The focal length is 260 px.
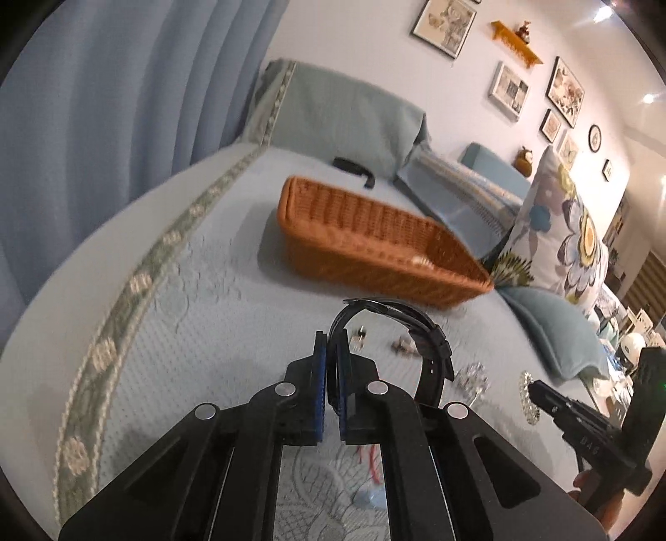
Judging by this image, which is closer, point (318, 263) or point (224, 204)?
point (318, 263)

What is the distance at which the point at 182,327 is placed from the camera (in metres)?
0.177

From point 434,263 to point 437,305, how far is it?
11.2 centimetres

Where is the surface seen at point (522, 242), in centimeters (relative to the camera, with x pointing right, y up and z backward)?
(43.4, 7.5, -46.7)

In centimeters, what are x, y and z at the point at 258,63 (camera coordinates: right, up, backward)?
(-33.4, 95.2, -81.8)

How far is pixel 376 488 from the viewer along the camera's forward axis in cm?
12.4

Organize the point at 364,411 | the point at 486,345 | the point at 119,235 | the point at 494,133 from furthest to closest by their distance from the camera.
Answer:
the point at 494,133, the point at 486,345, the point at 119,235, the point at 364,411

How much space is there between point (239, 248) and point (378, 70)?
129.3 centimetres

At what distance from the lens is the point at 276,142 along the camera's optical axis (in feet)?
3.261

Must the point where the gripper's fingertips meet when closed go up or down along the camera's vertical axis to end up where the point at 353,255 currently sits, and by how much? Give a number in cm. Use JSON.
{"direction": "up", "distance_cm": 5.3}

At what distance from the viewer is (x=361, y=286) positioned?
286 mm

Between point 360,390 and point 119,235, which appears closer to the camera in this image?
point 360,390

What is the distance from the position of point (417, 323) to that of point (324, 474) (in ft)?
0.370

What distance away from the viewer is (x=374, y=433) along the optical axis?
2.43 inches

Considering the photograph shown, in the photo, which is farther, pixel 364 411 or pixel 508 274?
pixel 508 274

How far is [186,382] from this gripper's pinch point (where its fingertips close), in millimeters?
107

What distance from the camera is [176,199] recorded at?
34.5 centimetres

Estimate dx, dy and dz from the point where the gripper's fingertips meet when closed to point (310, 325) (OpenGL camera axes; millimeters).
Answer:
(-20, -10, -97)

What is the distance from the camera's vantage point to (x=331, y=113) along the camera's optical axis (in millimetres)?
982

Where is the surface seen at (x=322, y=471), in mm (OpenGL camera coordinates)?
(-6, -124, -127)

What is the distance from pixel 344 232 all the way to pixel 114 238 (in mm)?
332

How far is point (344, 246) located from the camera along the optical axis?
0.754 ft

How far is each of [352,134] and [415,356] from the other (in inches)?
42.21

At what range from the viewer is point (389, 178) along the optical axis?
1.132 meters

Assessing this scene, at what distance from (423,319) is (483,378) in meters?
0.202

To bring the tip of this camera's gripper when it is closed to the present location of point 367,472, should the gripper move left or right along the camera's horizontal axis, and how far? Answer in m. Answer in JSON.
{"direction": "right", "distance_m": 0.024}

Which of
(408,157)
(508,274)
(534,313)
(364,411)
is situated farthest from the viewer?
(408,157)
